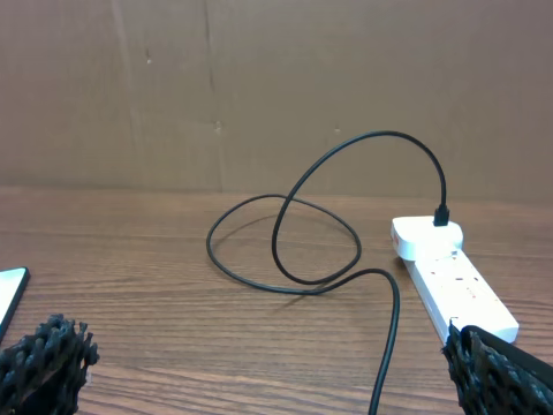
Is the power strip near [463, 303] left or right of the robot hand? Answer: My answer: right.
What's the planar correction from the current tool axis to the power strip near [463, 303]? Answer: Go 17.3cm to the right and 15.4cm down.
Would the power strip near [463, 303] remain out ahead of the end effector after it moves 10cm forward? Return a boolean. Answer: True
